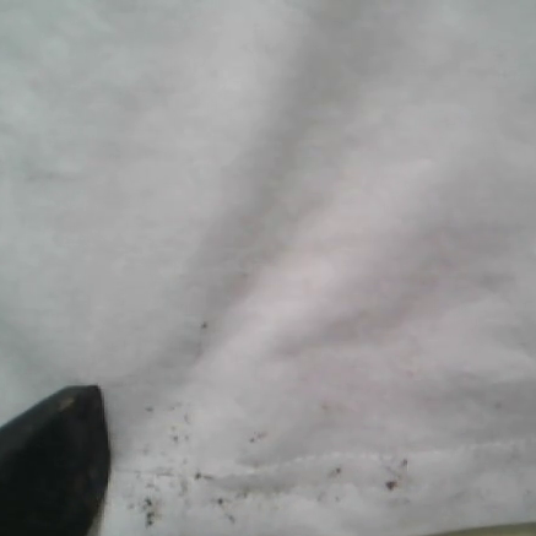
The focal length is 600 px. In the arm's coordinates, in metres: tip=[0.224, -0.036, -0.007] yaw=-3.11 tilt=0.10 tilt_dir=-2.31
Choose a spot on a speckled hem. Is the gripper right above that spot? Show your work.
Speckled hem: pixel (318, 472)
Spot straight below the gripper: (347, 428)
Gap right in the image ~ -0.005 m
Gap up in the image ~ -0.008 m
Image right, in the arm's axes = (cos(yaw), sin(yaw)) = (cos(-3.11), sin(-3.11)) = (-1.000, -0.032)
Image up, in the arm's axes = (-sin(yaw), cos(yaw)) = (0.032, -1.000)
Move = gap right * image right + gap up * image up = -0.005 * (-1.000, -0.032) + (-0.008) * (0.032, -1.000) = (0.005, 0.008) m
Goal = tip + move = (0.224, -0.036) + (0.005, 0.008) = (0.229, -0.028) m
Distance to move = sqrt(0.005**2 + 0.008**2) = 0.009 m
Lined up (within 0.02 m)? 0.009 < 0.02, so yes
